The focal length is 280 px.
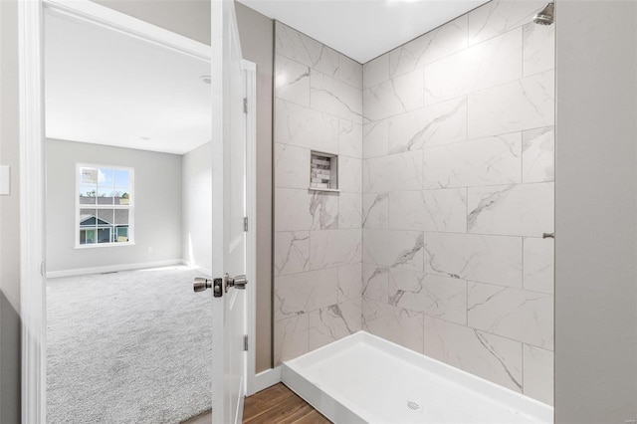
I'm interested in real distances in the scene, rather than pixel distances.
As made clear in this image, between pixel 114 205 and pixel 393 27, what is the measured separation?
6.34m

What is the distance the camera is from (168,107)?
392cm

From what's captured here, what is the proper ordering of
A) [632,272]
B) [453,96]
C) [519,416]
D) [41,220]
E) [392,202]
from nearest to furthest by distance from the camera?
[632,272], [41,220], [519,416], [453,96], [392,202]

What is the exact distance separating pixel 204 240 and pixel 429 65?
511 centimetres

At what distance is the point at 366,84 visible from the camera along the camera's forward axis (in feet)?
8.77

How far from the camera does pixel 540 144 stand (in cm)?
166

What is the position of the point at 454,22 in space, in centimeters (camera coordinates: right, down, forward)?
(99, -138, 205)

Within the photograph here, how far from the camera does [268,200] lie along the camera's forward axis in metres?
2.06

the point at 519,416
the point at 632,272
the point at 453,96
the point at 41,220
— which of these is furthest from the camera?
the point at 453,96

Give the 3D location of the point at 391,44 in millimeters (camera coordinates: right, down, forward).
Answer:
(616, -1412, 2375)

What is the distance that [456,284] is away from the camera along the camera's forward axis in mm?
2033

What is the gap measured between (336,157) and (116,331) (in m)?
2.94

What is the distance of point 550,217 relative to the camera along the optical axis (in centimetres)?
160

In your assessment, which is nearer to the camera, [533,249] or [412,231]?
[533,249]

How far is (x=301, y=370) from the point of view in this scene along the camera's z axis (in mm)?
2033

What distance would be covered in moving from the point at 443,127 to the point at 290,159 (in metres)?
1.18

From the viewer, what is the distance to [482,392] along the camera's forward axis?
1866 millimetres

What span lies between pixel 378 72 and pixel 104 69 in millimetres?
2723

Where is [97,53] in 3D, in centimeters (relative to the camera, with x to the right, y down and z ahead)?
(-200, -143, 255)

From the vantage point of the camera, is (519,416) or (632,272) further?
(519,416)

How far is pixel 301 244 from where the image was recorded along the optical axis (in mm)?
2240

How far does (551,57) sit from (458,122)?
58 cm

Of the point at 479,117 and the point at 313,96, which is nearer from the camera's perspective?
the point at 479,117
